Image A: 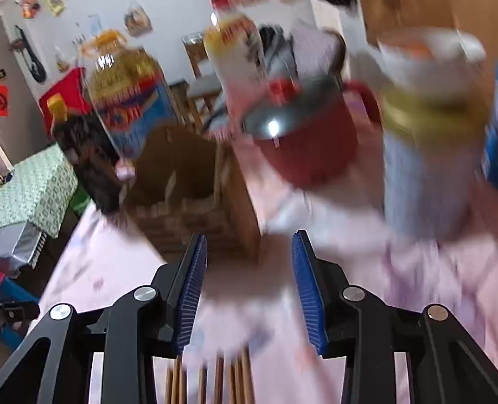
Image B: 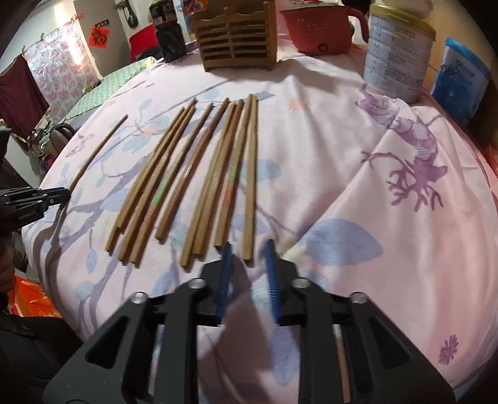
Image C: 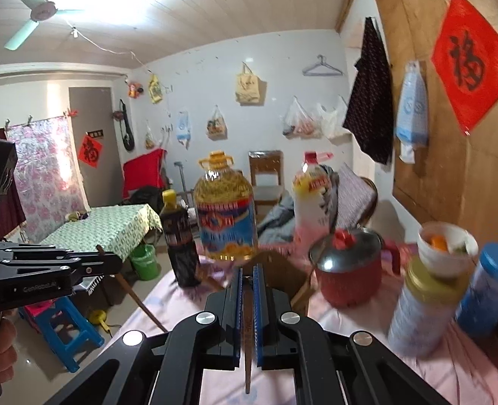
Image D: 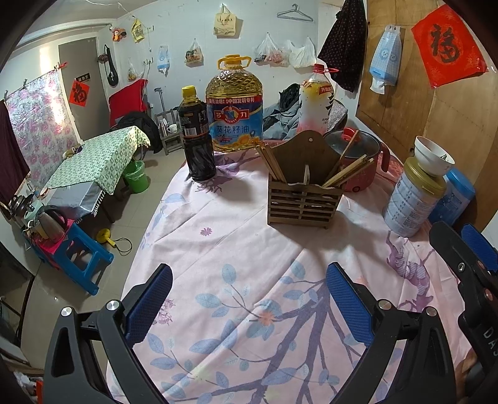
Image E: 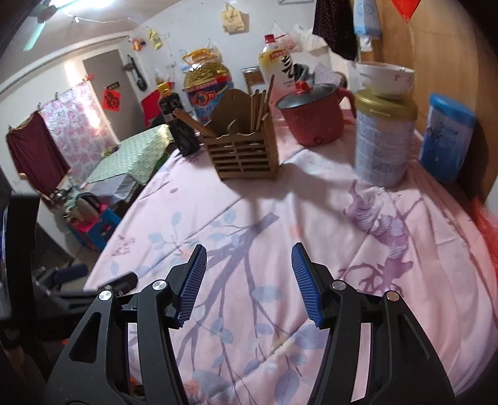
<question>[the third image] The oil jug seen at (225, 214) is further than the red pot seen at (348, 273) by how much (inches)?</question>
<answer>7.5</answer>
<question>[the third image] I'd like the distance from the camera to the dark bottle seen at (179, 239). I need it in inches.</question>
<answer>22.1</answer>
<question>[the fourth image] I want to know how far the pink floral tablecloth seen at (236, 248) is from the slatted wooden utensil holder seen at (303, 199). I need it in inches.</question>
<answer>6.5</answer>
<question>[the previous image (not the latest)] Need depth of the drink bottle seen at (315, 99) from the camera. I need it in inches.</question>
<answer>17.7</answer>
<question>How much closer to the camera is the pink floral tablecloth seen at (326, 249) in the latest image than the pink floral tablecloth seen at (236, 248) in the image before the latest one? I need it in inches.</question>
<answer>4.4</answer>
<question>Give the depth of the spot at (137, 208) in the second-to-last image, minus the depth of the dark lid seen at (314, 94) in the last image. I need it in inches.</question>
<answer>45.4</answer>
